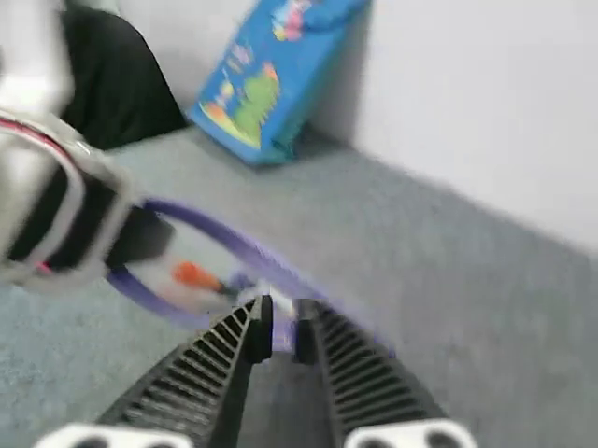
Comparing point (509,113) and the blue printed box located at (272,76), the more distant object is the blue printed box located at (272,76).
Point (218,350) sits 4.1 inches from the camera.
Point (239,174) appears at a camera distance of 21.2 inches.
